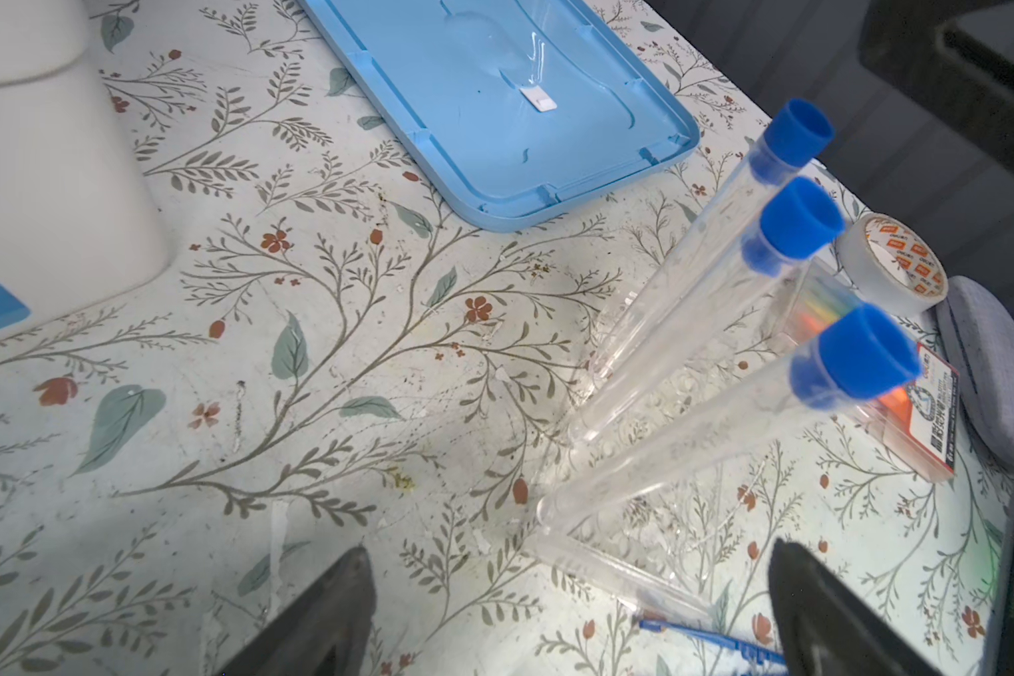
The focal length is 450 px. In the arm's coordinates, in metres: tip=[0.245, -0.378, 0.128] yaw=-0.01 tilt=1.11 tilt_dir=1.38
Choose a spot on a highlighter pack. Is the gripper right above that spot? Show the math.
Highlighter pack: pixel (915, 412)
Where the gripper would land: (478, 612)
Offset right in the image: about 0.278 m
Offset up in the image: about 0.108 m
Image right, in the arm's axes = (cos(yaw), sin(yaw)) = (cos(-0.01), sin(-0.01)) = (1.000, -0.010)
Image up, in the arm's axes = (-sin(yaw), cos(yaw)) = (0.010, 1.000)
Move = offset right * image right + offset up * image up = 0.278 * (1.000, -0.010) + 0.108 * (0.010, 1.000) = (0.279, 0.105) m
Target = tip + move = (0.245, -0.378) + (0.279, 0.105) = (0.524, -0.273) m
Distance to move = sqrt(0.279^2 + 0.105^2) = 0.298 m
Lined up (within 0.02 m)? 0.298 >= 0.02, so no
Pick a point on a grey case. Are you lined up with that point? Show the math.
Grey case: pixel (999, 364)
Where the gripper would land: (478, 612)
Offset right in the image: about 0.363 m
Offset up in the image: about 0.147 m
Image right, in the arm's axes = (cos(yaw), sin(yaw)) = (cos(-0.01), sin(-0.01)) = (1.000, -0.010)
Image up, in the arm's axes = (-sin(yaw), cos(yaw)) = (0.010, 1.000)
Move = offset right * image right + offset up * image up = 0.363 * (1.000, -0.010) + 0.147 * (0.010, 1.000) = (0.364, 0.143) m
Target = tip + move = (0.245, -0.378) + (0.364, 0.143) = (0.609, -0.235) m
Distance to move = sqrt(0.364^2 + 0.143^2) = 0.391 m
Lined up (within 0.02 m)? 0.391 >= 0.02, so no
